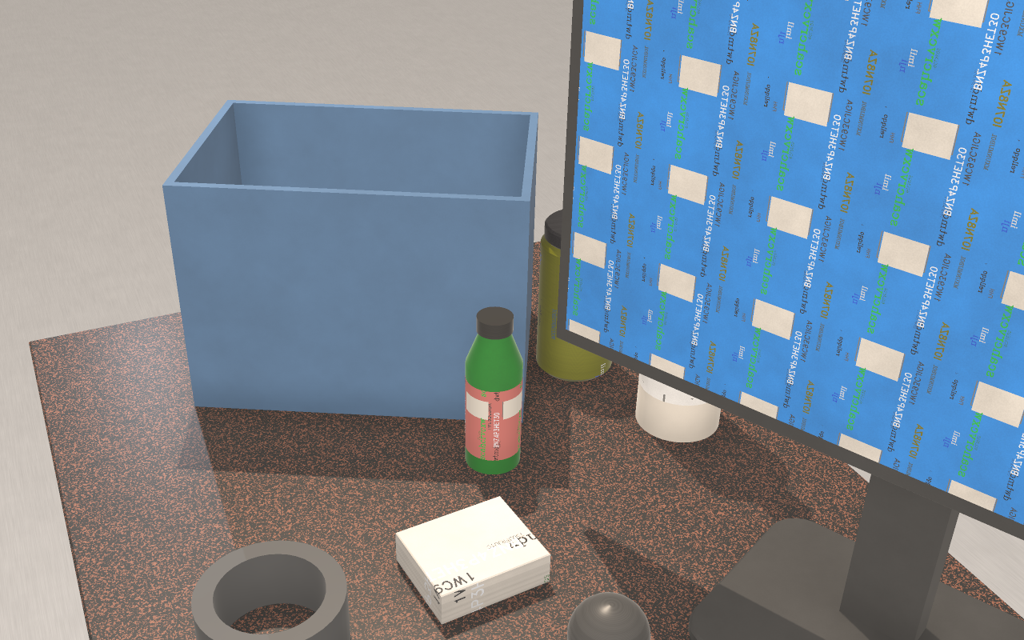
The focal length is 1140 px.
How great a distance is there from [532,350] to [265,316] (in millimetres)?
280

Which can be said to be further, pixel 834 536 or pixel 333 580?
pixel 834 536

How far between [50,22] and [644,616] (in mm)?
4463

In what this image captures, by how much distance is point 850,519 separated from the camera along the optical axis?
3.055ft

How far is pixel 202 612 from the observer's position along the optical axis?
2.502ft

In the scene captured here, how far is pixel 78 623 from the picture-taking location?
182.7 cm

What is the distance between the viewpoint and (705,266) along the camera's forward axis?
2.532ft

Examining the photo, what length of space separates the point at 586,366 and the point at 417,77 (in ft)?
10.43

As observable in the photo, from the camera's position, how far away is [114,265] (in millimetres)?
2849

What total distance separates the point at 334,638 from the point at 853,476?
0.47m

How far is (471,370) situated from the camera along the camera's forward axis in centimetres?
92.7

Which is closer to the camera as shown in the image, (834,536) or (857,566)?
(857,566)

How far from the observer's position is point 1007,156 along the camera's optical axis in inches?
24.22

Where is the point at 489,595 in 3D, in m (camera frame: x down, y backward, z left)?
(0.201, -0.834, 0.017)

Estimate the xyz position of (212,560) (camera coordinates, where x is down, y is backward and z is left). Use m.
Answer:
(0.184, -0.874, 0.229)

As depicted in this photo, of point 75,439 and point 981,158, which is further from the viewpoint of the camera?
point 75,439

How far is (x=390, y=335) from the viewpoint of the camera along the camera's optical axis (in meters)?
0.99
